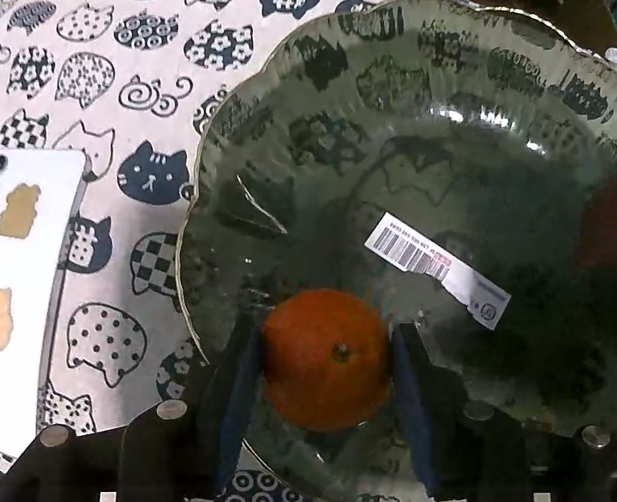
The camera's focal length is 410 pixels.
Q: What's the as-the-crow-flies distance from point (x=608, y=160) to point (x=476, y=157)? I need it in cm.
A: My estimate is 9.2 centimeters.
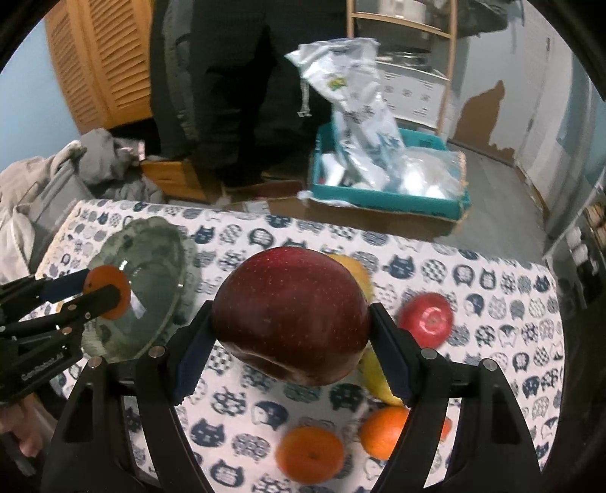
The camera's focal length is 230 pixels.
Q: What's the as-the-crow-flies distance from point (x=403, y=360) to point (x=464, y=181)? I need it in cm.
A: My estimate is 44.2 centimeters.
